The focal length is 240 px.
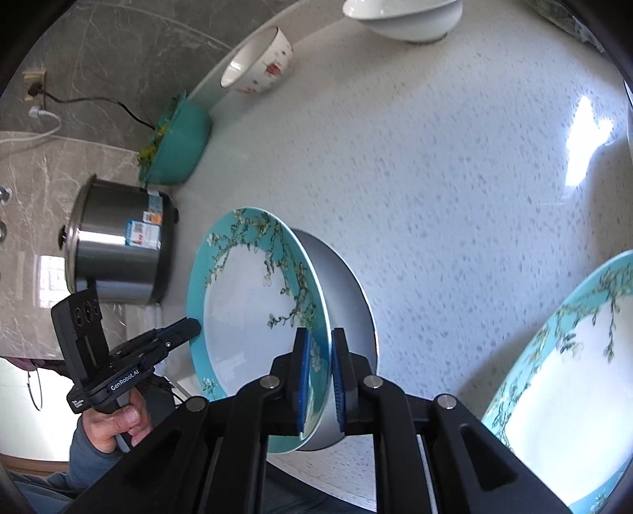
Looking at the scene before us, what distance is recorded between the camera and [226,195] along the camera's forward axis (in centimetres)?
30.1

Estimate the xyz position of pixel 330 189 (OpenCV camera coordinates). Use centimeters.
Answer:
(1.1, -6.7, 19.9)

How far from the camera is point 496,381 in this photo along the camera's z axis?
0.110 m

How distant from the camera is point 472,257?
129 millimetres

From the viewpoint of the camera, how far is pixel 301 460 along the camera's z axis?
0.624ft

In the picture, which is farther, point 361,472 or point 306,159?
point 306,159

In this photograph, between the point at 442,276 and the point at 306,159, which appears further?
the point at 306,159

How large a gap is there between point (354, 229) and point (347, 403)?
135 mm

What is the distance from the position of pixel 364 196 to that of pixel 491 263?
10.6 centimetres

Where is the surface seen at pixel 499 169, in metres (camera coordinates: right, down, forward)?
(0.121, -0.066, 0.118)

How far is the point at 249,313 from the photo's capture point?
7.45 inches

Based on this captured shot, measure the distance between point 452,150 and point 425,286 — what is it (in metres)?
0.101

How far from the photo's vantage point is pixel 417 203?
0.503 ft

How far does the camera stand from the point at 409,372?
0.483 ft

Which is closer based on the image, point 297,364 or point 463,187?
point 297,364

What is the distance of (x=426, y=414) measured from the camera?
0.207ft

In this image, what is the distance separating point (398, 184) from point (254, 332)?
0.524 ft

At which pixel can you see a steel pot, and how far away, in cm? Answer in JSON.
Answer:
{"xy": [118, 245], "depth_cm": 27.5}
